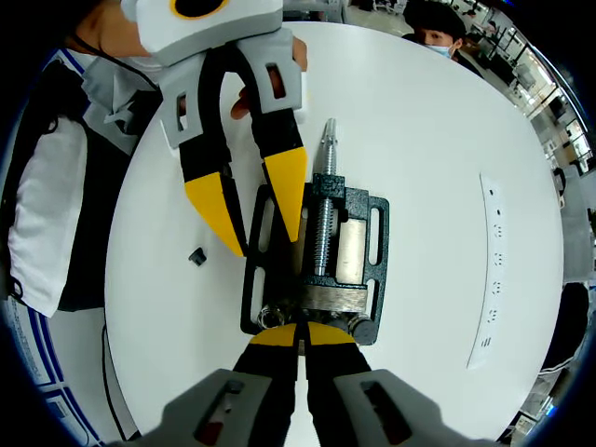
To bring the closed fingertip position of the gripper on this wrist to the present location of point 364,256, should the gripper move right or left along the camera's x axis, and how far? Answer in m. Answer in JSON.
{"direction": "right", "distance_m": 0.051}

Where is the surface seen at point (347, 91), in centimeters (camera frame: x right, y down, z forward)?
(6.8, -20.2, 23.0)

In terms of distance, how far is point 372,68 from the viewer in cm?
24.3

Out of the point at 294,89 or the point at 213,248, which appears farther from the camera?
the point at 213,248

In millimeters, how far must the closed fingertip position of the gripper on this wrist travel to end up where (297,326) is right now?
23

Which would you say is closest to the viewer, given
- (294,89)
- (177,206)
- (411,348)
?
(294,89)

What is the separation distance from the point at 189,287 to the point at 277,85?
0.207 m

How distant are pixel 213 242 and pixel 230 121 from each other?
0.163 metres

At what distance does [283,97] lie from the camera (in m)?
0.087

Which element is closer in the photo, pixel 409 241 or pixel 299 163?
pixel 299 163

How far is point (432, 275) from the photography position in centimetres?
18.1

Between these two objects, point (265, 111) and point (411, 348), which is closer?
point (265, 111)

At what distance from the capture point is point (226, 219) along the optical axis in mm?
98

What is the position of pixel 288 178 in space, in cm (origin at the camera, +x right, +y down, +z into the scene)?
(-0.6, -2.6, 9.5)

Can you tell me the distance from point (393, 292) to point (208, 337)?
20.5 cm

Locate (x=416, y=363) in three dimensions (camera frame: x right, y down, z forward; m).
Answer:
(0.136, 0.157, 0.162)

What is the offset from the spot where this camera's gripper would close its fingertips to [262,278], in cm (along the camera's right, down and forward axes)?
(-4.2, -1.4, 6.1)

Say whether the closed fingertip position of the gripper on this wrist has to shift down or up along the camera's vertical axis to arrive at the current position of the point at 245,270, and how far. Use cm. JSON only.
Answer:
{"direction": "up", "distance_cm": 2.2}

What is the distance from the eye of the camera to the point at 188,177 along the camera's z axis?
0.296 ft

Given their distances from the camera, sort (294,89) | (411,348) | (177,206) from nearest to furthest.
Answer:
(294,89) < (411,348) < (177,206)

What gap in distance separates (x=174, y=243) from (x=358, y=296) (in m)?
0.204

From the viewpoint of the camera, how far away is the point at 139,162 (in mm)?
224

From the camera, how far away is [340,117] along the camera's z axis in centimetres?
22.0

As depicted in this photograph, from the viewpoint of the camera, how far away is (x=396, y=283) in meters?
0.182

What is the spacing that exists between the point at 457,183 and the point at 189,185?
295 mm

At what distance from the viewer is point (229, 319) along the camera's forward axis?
0.180 metres

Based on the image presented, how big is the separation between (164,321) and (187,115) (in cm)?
22.6
